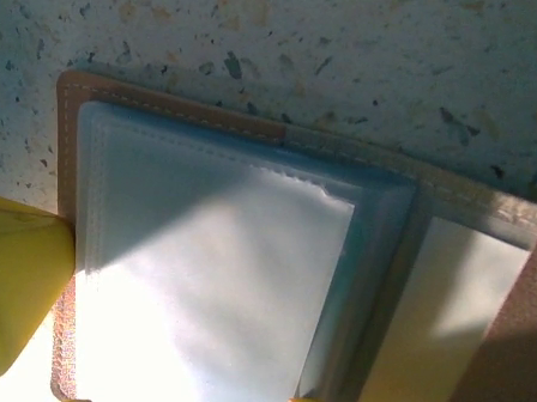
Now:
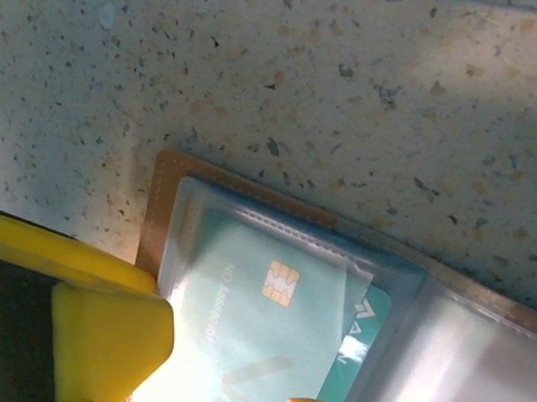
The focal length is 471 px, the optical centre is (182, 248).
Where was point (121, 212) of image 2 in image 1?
[43, 162]
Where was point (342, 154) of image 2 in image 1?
[332, 74]
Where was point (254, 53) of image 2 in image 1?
out of view
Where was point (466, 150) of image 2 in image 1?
[530, 60]
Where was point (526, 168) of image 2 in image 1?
out of view
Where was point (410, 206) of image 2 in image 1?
[432, 151]
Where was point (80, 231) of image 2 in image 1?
out of view
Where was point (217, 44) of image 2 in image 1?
out of view
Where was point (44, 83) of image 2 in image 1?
out of view
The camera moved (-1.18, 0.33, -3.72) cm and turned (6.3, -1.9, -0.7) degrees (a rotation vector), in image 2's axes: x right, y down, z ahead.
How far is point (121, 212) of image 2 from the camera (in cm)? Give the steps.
Match in image 1: (43, 162)
Lens distortion: small
With the camera's turn undone = (43, 162) rotated by (-6.3, 1.9, 0.7) degrees = (62, 214)
Shift in x = 62 - 121 = -59 px
Pixels from centre = 62 - 182 = -120 px
Depth = (focal length × move right - pixels from centre × move ahead) / shift = (471 × (-1.18) - (-120) × (-3.72)) / (-59) = (-555.78 - 446.4) / (-59) = -1002.18 / (-59) = 17.0 cm
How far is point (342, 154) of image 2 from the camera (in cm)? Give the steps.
Match in image 1: (332, 74)
Lens distortion: small
With the camera's turn undone = (332, 74) rotated by (-6.3, 1.9, 0.7) degrees = (346, 131)
Shift in y = 131 - 154 = -23 px
Pixels from centre = 131 - 248 = -117 px
Depth = (focal length × move down - pixels from centre × move ahead) / shift = (471 × 0.33 - (-117) × (-3.72)) / (-23) = (155.43 - 435.24) / (-23) = -279.81 / (-23) = 12.2 cm
